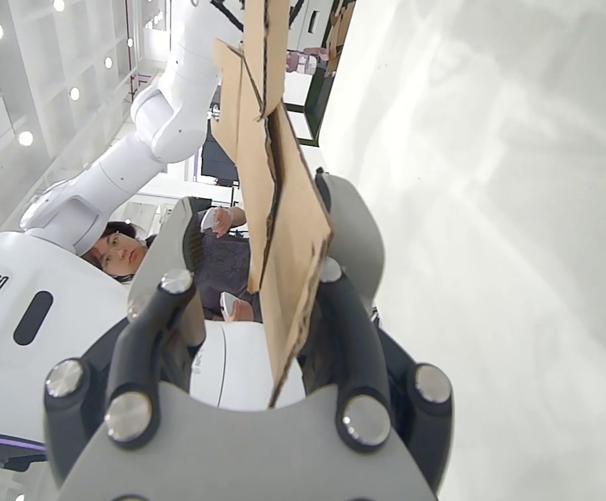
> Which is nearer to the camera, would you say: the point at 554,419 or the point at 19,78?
The point at 554,419, I think.
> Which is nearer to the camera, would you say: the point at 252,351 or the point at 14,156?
The point at 252,351, I think.
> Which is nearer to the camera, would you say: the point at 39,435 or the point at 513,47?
The point at 513,47, I think.
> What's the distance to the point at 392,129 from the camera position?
About 43.2 cm.
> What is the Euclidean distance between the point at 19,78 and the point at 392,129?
607.1 cm or so.
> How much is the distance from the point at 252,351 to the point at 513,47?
About 49.0 cm apart.
